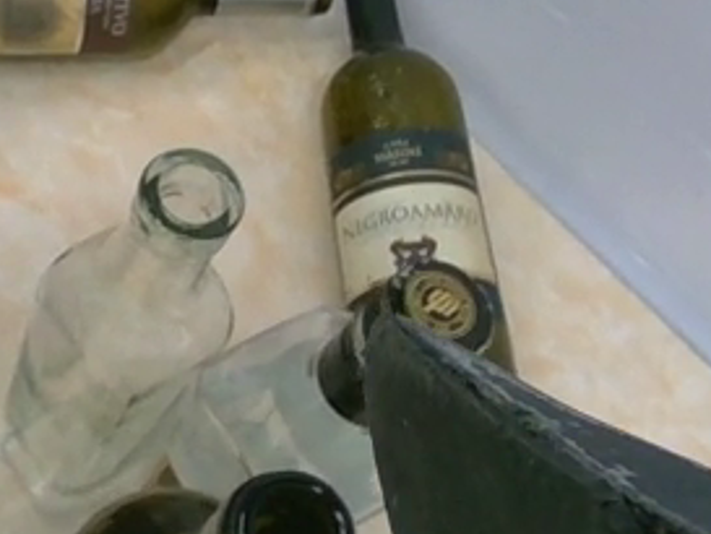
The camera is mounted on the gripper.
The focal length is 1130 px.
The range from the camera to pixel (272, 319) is 59 cm.
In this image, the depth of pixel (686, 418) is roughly 66 cm.
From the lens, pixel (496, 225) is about 67 cm away.
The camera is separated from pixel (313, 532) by 25 cm.
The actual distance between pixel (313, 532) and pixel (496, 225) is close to 44 cm.
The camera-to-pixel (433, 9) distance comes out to 68 cm.
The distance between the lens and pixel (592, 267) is 69 cm.
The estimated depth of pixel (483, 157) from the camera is 69 cm.
